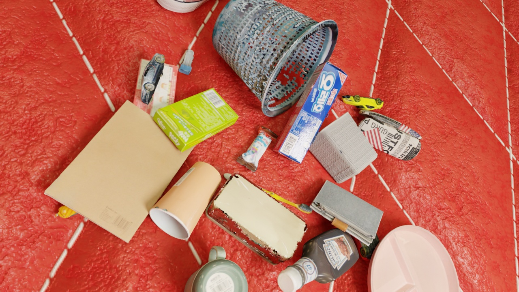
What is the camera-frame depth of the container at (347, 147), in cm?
78.8
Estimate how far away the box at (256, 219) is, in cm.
66.1
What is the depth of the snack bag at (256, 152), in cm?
75.5
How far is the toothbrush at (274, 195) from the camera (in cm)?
72.4
